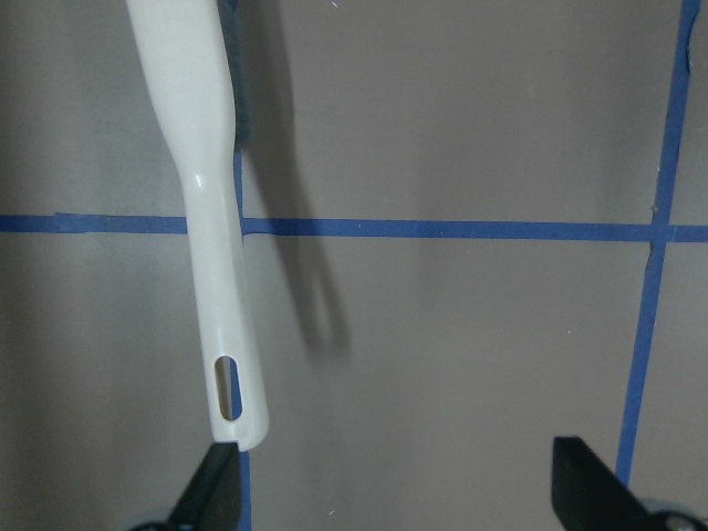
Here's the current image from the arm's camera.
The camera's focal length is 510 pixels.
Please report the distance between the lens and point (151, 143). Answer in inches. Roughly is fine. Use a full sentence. Point (151, 143) lies at roughly 11 in from the camera.
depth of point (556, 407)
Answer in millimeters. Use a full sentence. Point (556, 407) sits 318 mm from the camera.
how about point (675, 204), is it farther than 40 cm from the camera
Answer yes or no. no
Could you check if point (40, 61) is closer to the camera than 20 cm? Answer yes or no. no
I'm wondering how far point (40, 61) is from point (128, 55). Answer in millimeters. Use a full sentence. Taking depth into account, point (128, 55) and point (40, 61) are 48 mm apart.
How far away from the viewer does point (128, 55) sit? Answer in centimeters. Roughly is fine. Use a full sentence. The camera is separated from point (128, 55) by 27 cm.
